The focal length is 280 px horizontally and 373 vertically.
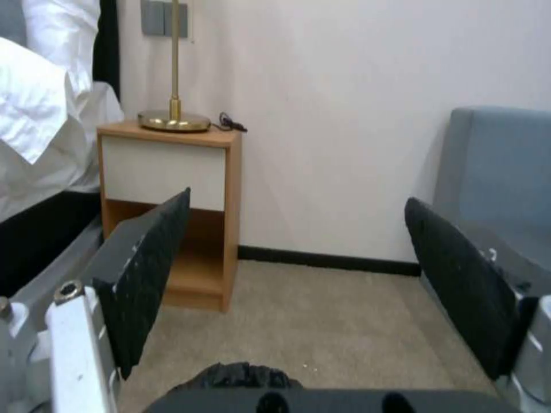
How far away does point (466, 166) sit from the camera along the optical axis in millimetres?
1010

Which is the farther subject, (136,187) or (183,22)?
(183,22)

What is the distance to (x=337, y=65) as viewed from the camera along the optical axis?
1.082 m

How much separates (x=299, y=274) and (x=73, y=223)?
79.8 centimetres

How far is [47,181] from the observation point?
0.635m

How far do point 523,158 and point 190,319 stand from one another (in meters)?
1.220

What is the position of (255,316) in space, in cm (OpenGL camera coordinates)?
(-6.7, -27.7, -93.9)

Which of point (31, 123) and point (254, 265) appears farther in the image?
point (254, 265)

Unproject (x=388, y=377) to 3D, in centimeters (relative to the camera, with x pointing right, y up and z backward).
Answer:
(31.8, -36.3, -78.8)

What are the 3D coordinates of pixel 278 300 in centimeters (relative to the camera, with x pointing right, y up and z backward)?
(1.1, -25.9, -102.0)

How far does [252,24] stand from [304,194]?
538 mm

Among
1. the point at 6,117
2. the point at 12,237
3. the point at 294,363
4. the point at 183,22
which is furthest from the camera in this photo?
the point at 183,22

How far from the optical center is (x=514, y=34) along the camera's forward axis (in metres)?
1.047

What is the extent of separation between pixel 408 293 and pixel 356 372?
0.476 meters

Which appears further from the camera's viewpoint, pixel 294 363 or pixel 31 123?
pixel 294 363

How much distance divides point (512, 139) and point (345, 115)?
0.582 m

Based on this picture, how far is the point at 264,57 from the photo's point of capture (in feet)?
3.542

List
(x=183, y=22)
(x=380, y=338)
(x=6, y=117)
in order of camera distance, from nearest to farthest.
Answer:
(x=6, y=117) < (x=380, y=338) < (x=183, y=22)

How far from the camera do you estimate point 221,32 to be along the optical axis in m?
1.064

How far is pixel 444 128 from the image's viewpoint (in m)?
1.123

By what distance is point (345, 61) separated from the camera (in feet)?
3.541

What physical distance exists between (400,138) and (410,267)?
16.96 inches

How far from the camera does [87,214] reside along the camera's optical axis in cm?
84.4
